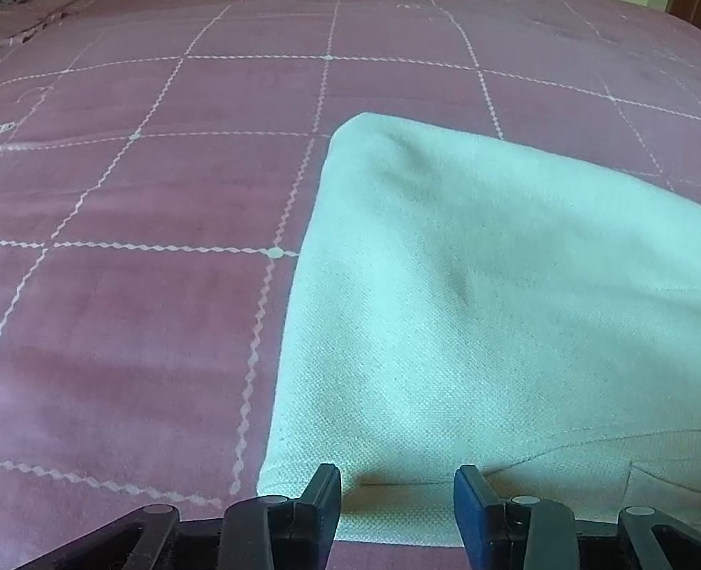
camera-to-pink checked bedspread at x=84, y=303 distance:
26.2 centimetres
camera-to-white pants at x=545, y=317 distance:
21.5 centimetres
camera-to-spot at pixel x=411, y=191 distance:
27.8 centimetres
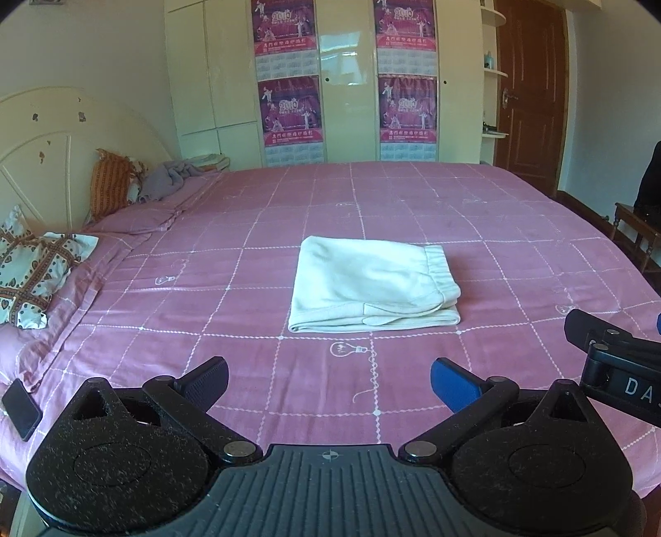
camera-to-cream pants at x=372, y=285 distance:
54.9 centimetres
camera-to-spot at pixel x=166, y=305 distance:
61.3 centimetres
camera-to-pink bedspread at x=517, y=231 distance:
76.1 centimetres
